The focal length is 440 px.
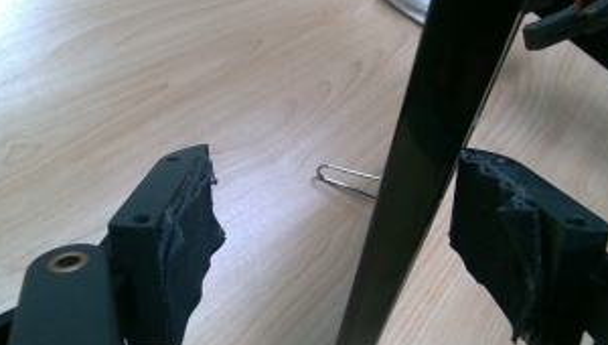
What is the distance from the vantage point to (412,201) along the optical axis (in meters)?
0.088

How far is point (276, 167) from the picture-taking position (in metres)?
0.296

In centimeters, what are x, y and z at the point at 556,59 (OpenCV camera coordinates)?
(29.9, -13.4, 52.9)

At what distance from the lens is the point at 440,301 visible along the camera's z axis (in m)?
0.282

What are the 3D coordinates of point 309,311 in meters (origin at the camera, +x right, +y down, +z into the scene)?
(0.003, 0.078, 0.248)

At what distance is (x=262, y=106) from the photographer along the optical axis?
32.2cm

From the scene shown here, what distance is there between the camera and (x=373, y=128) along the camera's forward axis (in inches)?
13.80

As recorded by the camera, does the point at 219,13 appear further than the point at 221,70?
Yes

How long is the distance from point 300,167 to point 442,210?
0.362 ft

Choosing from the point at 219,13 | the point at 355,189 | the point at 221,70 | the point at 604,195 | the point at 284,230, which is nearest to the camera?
the point at 284,230

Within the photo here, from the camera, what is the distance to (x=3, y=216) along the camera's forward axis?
0.713 feet

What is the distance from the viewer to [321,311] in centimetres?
25.0

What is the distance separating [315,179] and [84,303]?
24.5cm

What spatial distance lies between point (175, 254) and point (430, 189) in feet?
0.162

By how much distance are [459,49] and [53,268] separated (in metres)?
0.072

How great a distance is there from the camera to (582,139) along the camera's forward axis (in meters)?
0.452

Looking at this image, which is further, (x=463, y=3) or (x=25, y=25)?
(x=25, y=25)

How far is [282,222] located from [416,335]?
0.343ft

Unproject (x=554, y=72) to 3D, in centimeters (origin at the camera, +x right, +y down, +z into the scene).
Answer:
(28.5, -11.5, 50.9)

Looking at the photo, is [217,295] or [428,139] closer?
[428,139]

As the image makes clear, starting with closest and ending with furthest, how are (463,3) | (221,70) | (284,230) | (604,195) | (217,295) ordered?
(463,3) → (217,295) → (284,230) → (221,70) → (604,195)

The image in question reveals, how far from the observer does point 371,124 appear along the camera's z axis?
352mm

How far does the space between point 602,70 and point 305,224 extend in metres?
0.493
